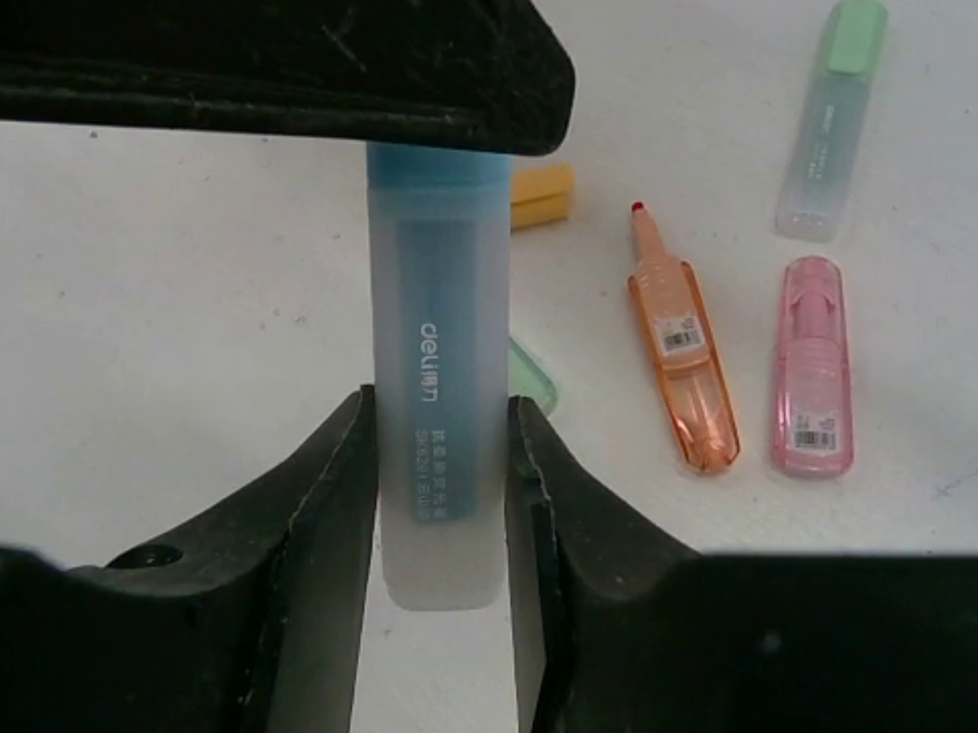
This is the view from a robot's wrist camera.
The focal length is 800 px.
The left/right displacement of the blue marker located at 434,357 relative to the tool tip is 1 mm left.
